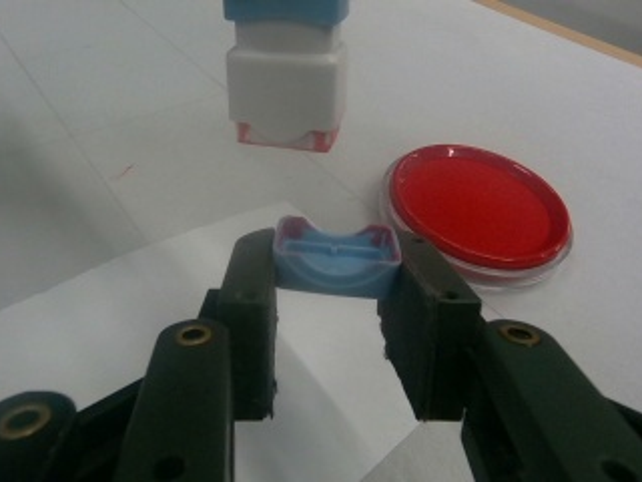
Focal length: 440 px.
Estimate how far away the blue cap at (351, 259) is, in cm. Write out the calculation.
True span: about 2.3 cm
Edges: (274, 251), (400, 264)
Span in pixels = sqrt((400 - 274)^2 + (264 - 251)^2) = 127 px
Depth = focal length * true span / span in pixels = 440 * 2.3 / 127 = 8.0 cm
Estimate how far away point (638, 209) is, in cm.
21.2
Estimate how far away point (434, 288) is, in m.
0.073
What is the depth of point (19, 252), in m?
0.166
